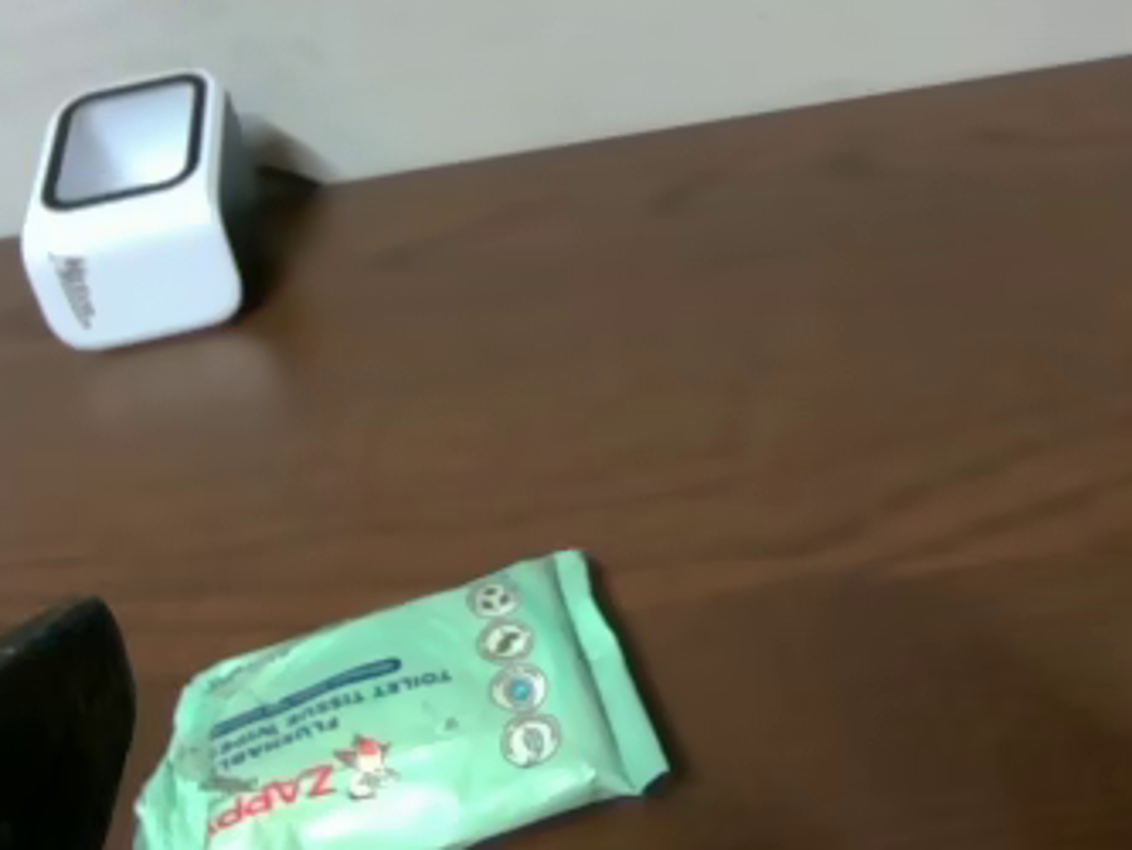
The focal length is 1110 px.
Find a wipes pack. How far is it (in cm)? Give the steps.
Position in the image: (409, 732)
Edges: (137, 827), (628, 663)
Apparent span = sqrt((628 - 137)^2 + (827 - 663)^2) = 518 px
Real span ≈ 12.2 cm
Depth = focal length * real span / apparent span = 1110 * 12.2 / 518 = 26.1 cm
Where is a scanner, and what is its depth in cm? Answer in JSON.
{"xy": [137, 205], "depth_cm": 46.9}
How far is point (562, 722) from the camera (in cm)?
26.4
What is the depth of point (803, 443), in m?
0.368
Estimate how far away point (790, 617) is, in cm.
30.8
